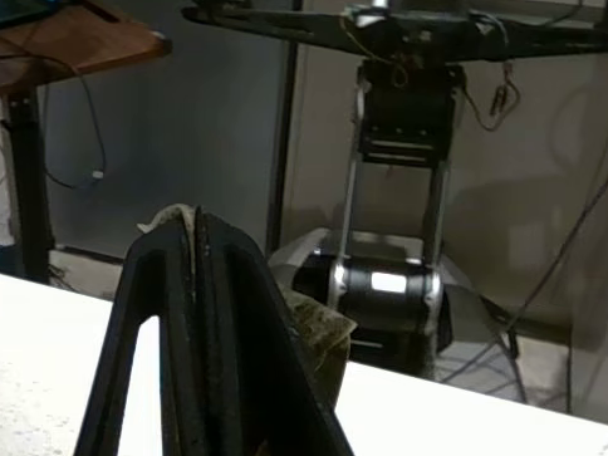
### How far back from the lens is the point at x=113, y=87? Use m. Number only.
1.771

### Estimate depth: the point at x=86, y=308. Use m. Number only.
0.710

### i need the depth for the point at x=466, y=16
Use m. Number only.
1.278

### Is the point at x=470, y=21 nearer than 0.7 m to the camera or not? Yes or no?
No.

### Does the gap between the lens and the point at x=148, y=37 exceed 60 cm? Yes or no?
Yes.

